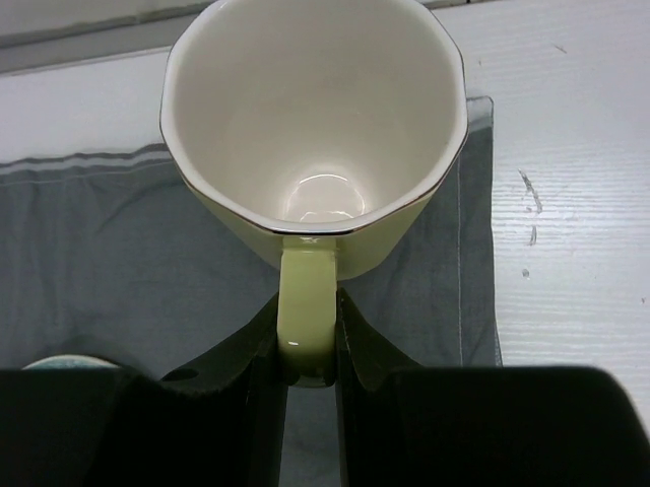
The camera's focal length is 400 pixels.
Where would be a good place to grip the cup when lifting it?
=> By its handle
Find the distance between point (388, 161) and the camera. Reply in plain English.
=> Around 16.5 centimeters.
How far back from the lens is the mug near (315, 122)? Reply in plain English.
=> It's 16.8 centimeters away.
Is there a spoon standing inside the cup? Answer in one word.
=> No
Relative to the camera, is point (380, 124) nearer than point (14, 249)? Answer yes or no.
=> yes
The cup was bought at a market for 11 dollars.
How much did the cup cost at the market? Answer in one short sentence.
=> The cup cost 11 dollars.
What depth would a depth sensor at the camera report for point (86, 130)? Reply in plain English.
=> Roughly 31.7 centimeters from the viewpoint.
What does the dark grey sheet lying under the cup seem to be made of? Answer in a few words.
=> Woven fabric
